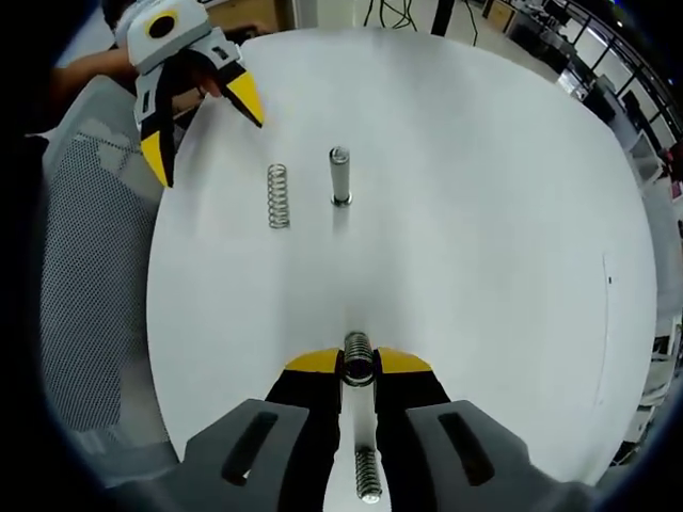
Measured from the camera, the spring near (360, 354) is 0.115 metres away.
The photo places the spot at pixel (362, 201) at a depth of 0.172 metres.
From where the picture was taken, the spot at pixel (345, 435) is about 0.127 metres away.
